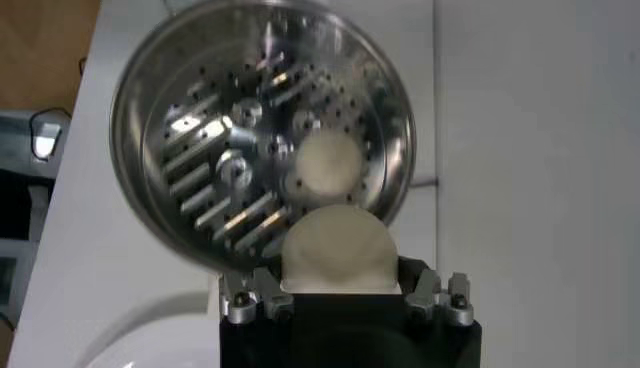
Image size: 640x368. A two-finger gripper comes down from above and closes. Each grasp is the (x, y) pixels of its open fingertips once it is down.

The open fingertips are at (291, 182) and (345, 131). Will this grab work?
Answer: Yes

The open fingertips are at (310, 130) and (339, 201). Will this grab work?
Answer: Yes

